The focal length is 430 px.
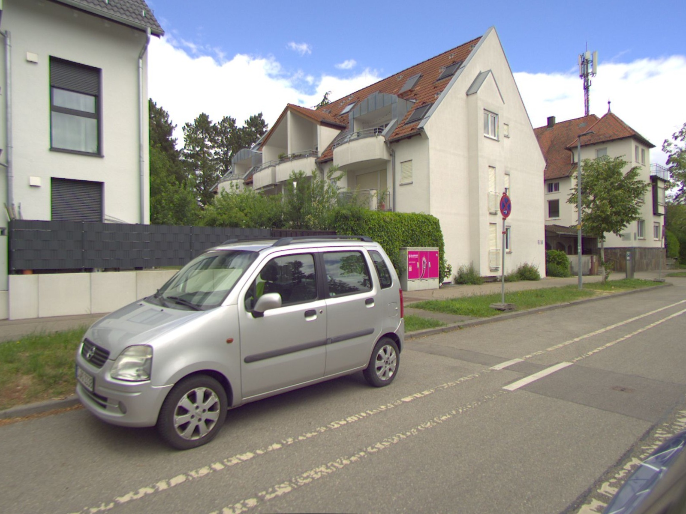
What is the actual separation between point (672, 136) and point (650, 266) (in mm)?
10264

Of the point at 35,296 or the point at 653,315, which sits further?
the point at 653,315

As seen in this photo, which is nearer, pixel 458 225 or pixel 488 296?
pixel 488 296

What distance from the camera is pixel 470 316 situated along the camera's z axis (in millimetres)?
9803

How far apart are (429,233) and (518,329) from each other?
30.0ft

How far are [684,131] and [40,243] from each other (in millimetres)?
45807

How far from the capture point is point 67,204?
10028 mm

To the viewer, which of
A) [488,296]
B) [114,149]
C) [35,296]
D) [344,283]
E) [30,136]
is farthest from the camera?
[488,296]

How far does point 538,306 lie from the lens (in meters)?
11.6

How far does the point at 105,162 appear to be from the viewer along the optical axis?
34.3ft

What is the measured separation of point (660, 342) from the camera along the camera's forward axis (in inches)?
301

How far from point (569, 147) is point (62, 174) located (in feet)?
140

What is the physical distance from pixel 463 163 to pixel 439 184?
7.33 ft

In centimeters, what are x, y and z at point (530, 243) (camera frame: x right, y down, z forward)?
(1049, -73, 2481)

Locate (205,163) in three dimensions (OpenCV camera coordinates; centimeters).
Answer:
(-1653, -1079, 4996)

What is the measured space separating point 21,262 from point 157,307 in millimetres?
6844

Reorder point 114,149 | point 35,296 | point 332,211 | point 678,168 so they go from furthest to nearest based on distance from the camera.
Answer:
point 678,168
point 332,211
point 114,149
point 35,296

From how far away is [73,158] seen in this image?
9.94m

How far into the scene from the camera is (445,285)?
59.4ft

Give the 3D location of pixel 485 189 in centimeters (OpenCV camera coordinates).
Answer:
(673, -309, 2063)

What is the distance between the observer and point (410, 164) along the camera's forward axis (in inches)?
763

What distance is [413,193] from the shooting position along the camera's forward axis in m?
19.3

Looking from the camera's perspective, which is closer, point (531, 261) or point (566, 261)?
point (531, 261)
